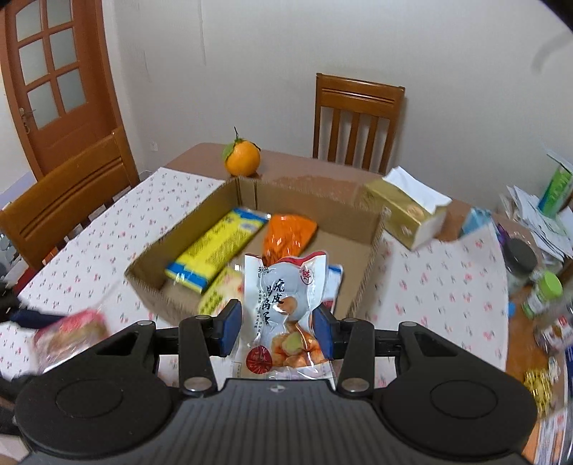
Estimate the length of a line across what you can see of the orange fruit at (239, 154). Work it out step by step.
Real size ≈ 8.4 cm
Endpoints: (224, 147), (259, 165)
Apparent size = √((259 − 224)² + (165 − 147)²) = 39 px
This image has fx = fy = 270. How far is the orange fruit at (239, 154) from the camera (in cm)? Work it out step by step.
Depth = focal length × real size / apparent size = 270 × 8.4 / 39 = 58.2 cm
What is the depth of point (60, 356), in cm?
13.2
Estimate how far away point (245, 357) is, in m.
0.12
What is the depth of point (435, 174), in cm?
107.7
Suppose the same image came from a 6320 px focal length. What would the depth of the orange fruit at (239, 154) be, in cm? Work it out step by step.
Depth = focal length × real size / apparent size = 6320 × 8.4 / 39 = 1361.2 cm
